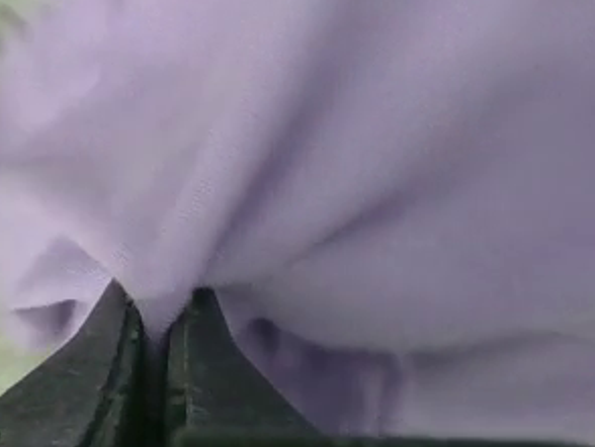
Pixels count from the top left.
How much distance lies between the purple tee located at 440,73 and point 334,415, point to point? Give it in centimeters. 8.0cm.
Are the camera and the purple tee located at 440,73 separated by more than 40cm? Reply YES or NO. NO.
What's the z-distance of point 519,53 from the camera? Give it in centimeters. 18.5cm.
what depth is point 521,152 at
Give it in centimeters. 18.8cm.
